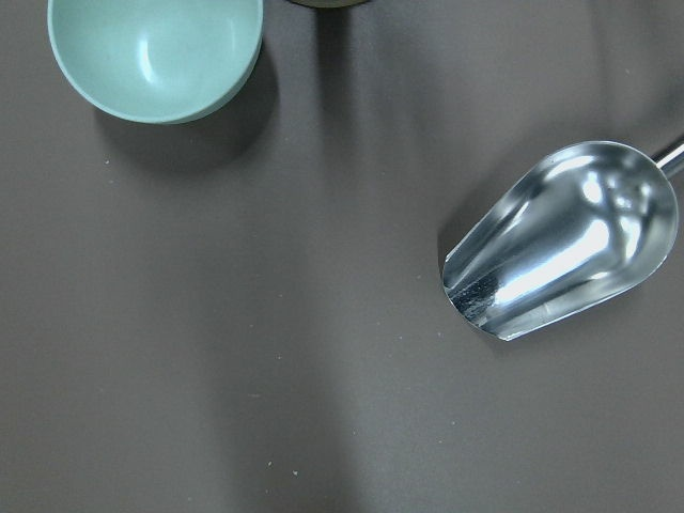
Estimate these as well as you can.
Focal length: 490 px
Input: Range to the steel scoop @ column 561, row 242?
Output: 31.5 cm
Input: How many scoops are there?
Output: Just one
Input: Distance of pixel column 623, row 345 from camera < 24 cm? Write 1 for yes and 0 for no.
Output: 0
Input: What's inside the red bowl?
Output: The bowl is pale turquoise rather than red, and it looks empty.
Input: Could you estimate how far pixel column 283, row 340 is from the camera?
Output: 35.0 cm
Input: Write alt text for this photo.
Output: A shiny metal scoop and a light teal bowl rest on a plain dark grey surface.
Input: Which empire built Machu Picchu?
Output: Machu Picchu was built by the Inca Empire.
